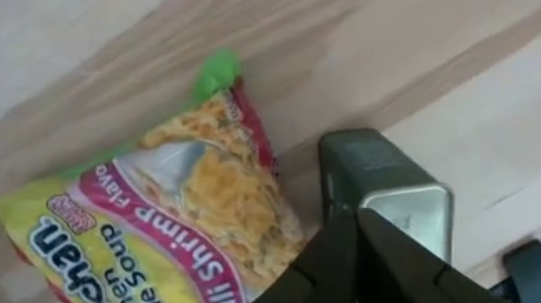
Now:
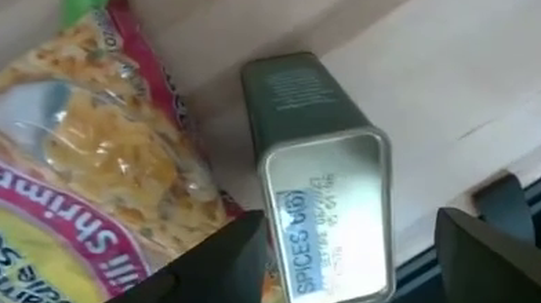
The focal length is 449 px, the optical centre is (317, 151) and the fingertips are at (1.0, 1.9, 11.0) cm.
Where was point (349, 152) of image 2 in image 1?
[423, 201]
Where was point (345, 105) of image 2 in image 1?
[414, 167]
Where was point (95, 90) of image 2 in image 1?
[223, 149]
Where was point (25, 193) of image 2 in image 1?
[159, 227]
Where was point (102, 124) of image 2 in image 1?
[225, 176]
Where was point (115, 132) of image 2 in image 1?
[233, 183]
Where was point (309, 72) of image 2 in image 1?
[381, 143]
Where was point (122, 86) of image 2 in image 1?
[241, 147]
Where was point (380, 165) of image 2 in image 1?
[444, 213]
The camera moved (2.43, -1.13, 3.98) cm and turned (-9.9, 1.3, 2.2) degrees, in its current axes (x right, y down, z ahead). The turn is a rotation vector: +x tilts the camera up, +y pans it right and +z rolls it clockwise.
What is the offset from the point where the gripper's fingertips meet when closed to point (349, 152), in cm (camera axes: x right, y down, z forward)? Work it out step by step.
Same point in image 1: (423, 201)
Lens distortion: small
Without the rotation = (423, 201) rotated by (9.9, -1.3, -2.2) degrees = (412, 119)
Disparity in x = 412 - 349 = 63 px
Pixels from centre = 412 - 317 = 95 px
Depth = (focal length * move right - pixels from centre * move ahead) / disparity = (449 * 2.43 - 95 * 3.98) / 63 = (1091.07 - 378.1) / 63 = 712.97 / 63 = 11.3 cm
Right of the camera = (x - centre x) * depth / focal length = (349 - 317) * 11.3 / 449 = 0.8 cm
Down from the camera = (y - centre y) * depth / focal length = (152 - 151) * 11.3 / 449 = 0.0 cm
Offset = (right, down, depth) - fingertips = (0.8, 0.0, 11.3) - (1.0, 1.9, 11.0) = (-0.2, -1.9, 0.3) cm
Would closing now pinch that exact spot? maybe
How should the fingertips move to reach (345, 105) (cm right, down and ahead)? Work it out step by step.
Same point in image 1: (414, 167)
Lens distortion: small
Without the rotation = (414, 167) rotated by (9.9, -1.3, -2.2) degrees = (403, 86)
Disparity in x = 403 - 345 = 58 px
Pixels from centre = 403 - 317 = 86 px
Depth = (focal length * move right - pixels from centre * move ahead) / disparity = (449 * 2.43 - 86 * 3.98) / 58 = (1091.07 - 342.28) / 58 = 748.79 / 58 = 12.9 cm
Right of the camera = (x - centre x) * depth / focal length = (345 - 317) * 12.9 / 449 = 0.8 cm
Down from the camera = (y - centre y) * depth / focal length = (105 - 151) * 12.9 / 449 = -1.3 cm
Offset = (right, down, depth) - fingertips = (0.8, -1.3, 12.9) - (1.0, 1.9, 11.0) = (-0.2, -3.2, 1.9) cm
Would closing now pinch that exact spot? no
